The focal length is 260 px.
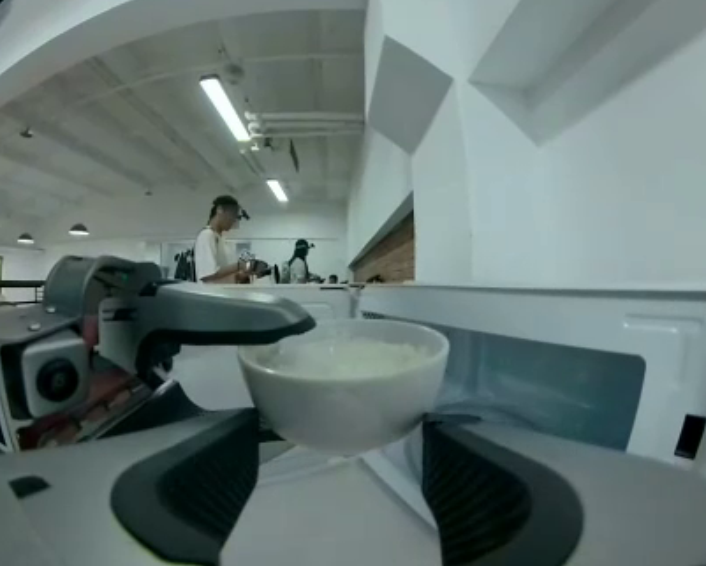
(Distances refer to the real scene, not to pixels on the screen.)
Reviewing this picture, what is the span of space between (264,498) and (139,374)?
0.247 metres

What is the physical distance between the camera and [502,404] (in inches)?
15.14

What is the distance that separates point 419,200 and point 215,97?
242.0cm

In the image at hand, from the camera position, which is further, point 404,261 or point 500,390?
point 404,261

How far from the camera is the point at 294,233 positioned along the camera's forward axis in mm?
4503

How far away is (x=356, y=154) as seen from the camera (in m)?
3.156

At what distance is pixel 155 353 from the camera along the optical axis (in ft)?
0.393

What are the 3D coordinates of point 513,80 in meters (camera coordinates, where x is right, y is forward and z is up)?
(0.356, 0.455, 0.442)

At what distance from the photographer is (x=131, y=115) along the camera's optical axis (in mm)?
2235

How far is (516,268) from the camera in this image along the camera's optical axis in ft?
1.578

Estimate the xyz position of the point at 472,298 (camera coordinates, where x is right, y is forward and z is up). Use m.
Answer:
(0.087, 0.186, -0.011)

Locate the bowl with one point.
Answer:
[345, 376]

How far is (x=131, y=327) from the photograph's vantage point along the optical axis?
0.109 meters

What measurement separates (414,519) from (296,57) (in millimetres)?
2829

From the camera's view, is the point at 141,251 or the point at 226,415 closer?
the point at 226,415

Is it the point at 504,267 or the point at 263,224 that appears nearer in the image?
the point at 504,267

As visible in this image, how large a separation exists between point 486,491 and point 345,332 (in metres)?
0.086

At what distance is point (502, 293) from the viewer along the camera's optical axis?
0.164 meters
